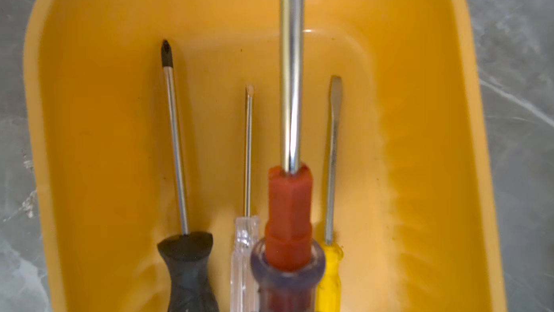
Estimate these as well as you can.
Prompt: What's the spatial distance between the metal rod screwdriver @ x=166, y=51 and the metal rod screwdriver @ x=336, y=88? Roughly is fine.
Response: 101 millimetres

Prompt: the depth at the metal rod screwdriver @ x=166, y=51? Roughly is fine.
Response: 153 millimetres

